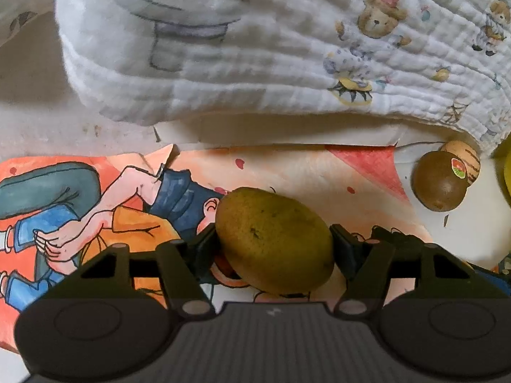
the big green-yellow fruit seen at (274,238) - width - 0.07 m
camera-nearest of the cartoon poster seen at (74,203) and the big green-yellow fruit seen at (274,238) - the big green-yellow fruit
